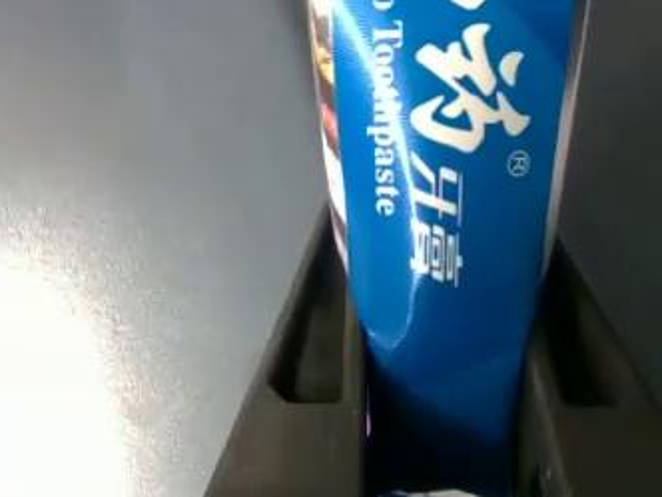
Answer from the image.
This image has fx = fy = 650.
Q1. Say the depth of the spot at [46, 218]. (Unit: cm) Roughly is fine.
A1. 16 cm from the camera.

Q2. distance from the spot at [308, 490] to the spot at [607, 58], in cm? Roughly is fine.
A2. Approximately 17 cm.

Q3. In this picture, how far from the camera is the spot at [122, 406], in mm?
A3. About 152 mm.

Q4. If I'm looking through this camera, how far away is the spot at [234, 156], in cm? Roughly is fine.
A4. Estimated at 17 cm.

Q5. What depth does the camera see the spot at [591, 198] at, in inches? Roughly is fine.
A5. It's about 7 in away.

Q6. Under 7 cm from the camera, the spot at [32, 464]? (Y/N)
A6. N

